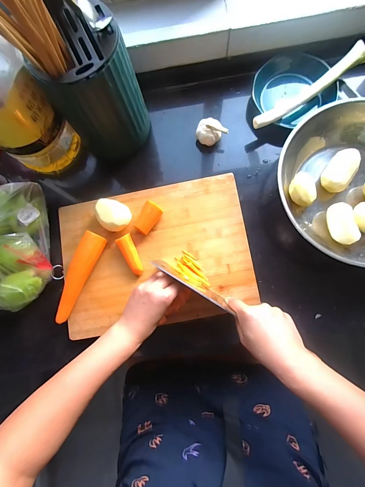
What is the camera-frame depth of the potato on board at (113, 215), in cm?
48.2
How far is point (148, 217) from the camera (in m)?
0.460
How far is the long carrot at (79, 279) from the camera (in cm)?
46.5
